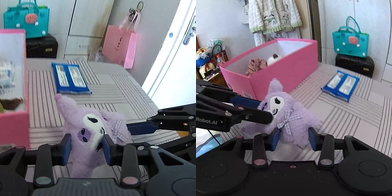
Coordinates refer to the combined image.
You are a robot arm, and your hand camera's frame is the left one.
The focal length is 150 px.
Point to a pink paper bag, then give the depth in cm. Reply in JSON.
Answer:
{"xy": [119, 47], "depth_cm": 102.1}

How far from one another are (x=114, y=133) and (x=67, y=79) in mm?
230

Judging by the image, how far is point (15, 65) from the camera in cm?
35.0

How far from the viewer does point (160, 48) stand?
79.5 cm

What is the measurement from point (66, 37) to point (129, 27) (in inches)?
20.69

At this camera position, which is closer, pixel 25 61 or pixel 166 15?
pixel 25 61

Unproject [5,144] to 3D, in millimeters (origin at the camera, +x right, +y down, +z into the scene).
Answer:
(-110, 56, 147)

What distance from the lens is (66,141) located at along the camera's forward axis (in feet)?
0.416

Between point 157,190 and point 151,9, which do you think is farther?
point 151,9

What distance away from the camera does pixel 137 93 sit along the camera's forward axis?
453 millimetres

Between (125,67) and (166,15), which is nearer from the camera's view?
(166,15)

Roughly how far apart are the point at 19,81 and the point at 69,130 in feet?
0.755

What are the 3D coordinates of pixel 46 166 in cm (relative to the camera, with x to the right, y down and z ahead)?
(-2.7, 3.7, 7.0)

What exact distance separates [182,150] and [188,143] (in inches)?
0.60

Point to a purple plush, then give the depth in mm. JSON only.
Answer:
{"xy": [91, 131], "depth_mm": 158}

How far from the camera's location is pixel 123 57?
3.225 feet

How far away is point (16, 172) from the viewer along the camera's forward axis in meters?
0.060

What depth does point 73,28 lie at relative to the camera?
3.692ft

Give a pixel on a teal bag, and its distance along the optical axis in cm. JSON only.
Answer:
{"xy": [26, 22], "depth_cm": 74.7}

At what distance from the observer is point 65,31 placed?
3.655ft

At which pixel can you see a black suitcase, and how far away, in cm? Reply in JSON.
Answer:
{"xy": [41, 47], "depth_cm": 88.2}

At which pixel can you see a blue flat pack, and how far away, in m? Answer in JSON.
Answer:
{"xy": [69, 78], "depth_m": 0.372}
